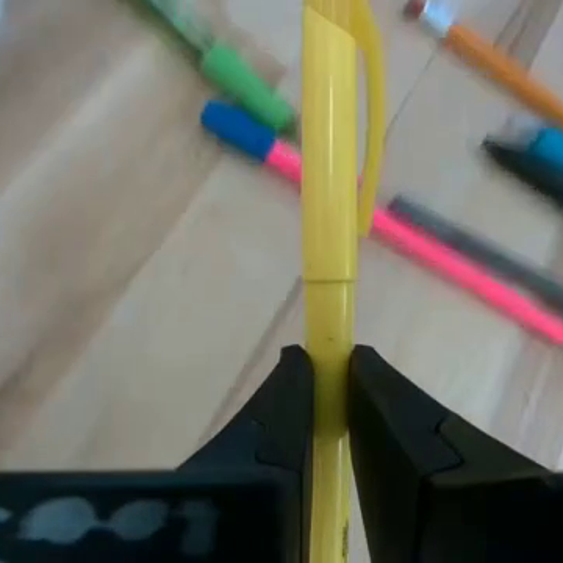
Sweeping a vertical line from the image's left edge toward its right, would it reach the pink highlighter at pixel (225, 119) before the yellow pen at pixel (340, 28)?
yes
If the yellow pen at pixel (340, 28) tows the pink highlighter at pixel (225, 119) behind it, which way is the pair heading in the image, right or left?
right
